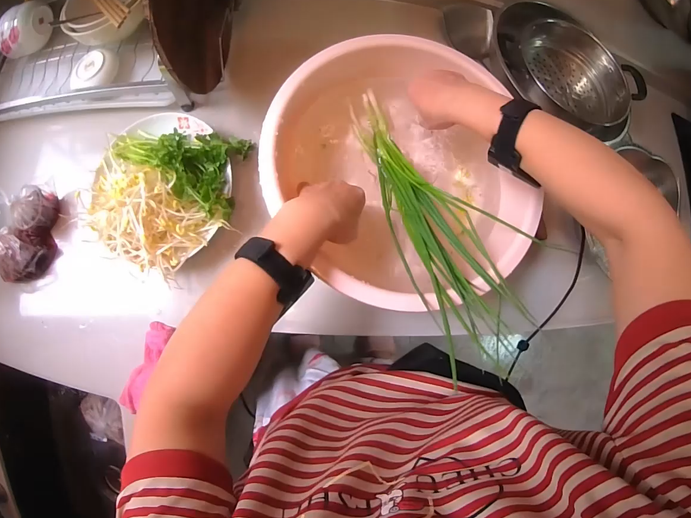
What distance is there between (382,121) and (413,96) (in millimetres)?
79

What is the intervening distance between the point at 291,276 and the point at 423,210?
0.184 m

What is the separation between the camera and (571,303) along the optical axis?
19.98 inches

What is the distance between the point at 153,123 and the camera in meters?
0.448

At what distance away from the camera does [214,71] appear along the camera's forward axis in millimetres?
431

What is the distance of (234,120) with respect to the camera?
0.503 metres

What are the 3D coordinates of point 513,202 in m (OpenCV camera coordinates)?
(0.218, -0.071, 0.437)

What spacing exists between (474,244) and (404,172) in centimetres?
12.5

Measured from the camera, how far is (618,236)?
0.222 meters

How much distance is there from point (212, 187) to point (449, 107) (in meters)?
0.285

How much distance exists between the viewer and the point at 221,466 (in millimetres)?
219

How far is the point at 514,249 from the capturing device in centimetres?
39.2

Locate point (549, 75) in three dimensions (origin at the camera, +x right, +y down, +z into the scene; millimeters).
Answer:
(399, -354, 570)

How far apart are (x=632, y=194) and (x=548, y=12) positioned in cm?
56.9

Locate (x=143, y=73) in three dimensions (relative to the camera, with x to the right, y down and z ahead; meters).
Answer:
(-0.325, -0.284, 0.459)

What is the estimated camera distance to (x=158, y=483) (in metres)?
0.173

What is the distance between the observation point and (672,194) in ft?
1.569
